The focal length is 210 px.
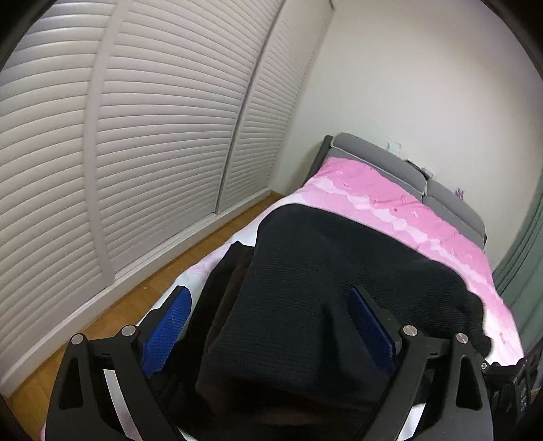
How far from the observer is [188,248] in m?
1.201

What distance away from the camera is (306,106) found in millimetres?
1746

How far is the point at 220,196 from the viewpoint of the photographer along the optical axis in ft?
4.554

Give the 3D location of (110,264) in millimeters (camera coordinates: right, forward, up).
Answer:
(-664, 690, -147)

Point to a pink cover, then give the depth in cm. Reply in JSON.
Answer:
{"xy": [390, 206], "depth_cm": 102.7}

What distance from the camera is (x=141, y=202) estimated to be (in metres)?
0.763

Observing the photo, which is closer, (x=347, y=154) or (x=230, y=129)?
(x=230, y=129)

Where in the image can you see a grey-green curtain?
[522, 251]

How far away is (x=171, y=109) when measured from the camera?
0.659 m

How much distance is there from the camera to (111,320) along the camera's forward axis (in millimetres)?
673

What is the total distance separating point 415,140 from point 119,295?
96.87 inches

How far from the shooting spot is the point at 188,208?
1.118 meters

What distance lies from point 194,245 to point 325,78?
188.0 centimetres

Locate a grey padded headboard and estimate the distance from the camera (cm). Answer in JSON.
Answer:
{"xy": [372, 149], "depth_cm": 148.6}

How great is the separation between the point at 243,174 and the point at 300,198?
0.927 meters

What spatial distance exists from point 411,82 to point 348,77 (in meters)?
0.648

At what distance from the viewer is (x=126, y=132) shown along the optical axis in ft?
1.737

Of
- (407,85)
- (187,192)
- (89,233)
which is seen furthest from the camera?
(407,85)

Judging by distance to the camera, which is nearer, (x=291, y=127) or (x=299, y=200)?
(x=299, y=200)

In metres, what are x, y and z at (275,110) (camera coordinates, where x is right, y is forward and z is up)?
(0.060, 1.447, 0.940)
